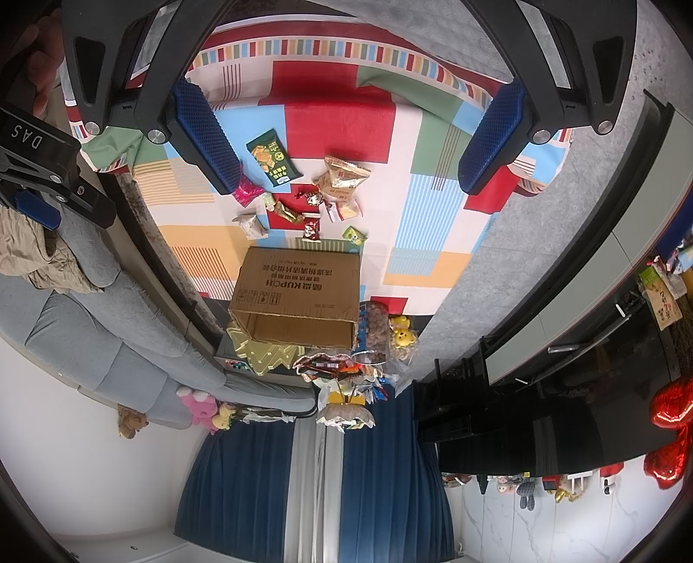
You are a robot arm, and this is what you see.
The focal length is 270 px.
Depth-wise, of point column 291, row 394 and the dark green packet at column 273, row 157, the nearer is the dark green packet at column 273, row 157.
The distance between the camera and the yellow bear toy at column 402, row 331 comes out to 0.702 metres.
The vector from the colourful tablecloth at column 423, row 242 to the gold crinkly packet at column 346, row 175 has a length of 0.223 metres.
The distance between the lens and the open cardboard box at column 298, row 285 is 0.470 metres.
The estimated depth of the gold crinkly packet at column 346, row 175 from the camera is 0.361 metres.
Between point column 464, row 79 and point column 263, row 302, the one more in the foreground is point column 464, row 79.
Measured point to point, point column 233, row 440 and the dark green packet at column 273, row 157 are 3.023 metres apart.
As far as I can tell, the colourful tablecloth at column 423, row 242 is 0.505 metres from the camera.
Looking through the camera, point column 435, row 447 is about 2.360 metres away.
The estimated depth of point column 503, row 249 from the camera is 1.073 metres.
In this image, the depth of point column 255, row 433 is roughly 2.359 metres.
